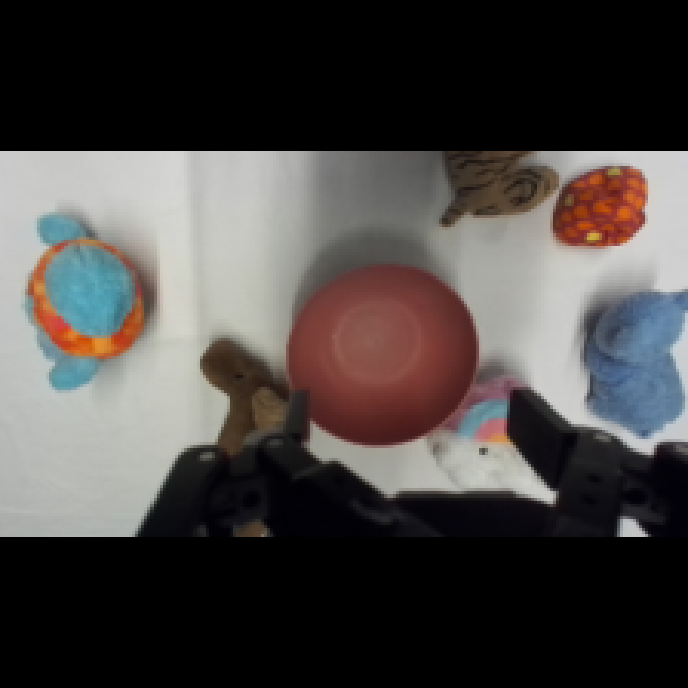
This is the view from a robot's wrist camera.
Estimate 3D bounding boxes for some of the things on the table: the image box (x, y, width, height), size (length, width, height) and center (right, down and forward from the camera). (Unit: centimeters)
- red orange plush toy: [553, 166, 95, 80], [6.1, 5.7, 5.5], [22.3, -12.2, 33.2] cm
- blue orange turtle plush: [25, 215, 119, 175], [15.9, 9.4, 6.2], [-23.8, -3.3, 35.4] cm
- red bowl: [289, 267, 190, 178], [17.0, 16.3, 5.7], [3.7, 0.9, 36.8] cm

